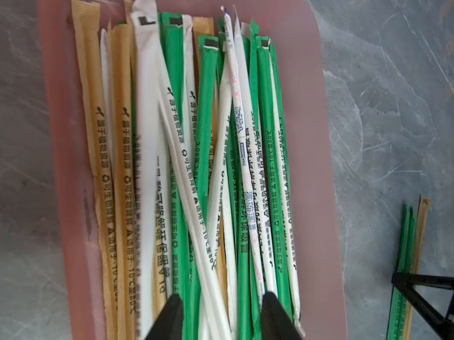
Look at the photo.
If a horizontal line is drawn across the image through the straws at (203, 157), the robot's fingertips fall below it.
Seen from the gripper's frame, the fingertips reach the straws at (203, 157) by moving 1 in to the left, 1 in up and 4 in forward.
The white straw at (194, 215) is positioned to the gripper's left.
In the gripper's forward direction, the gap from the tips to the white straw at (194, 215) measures 3 in.
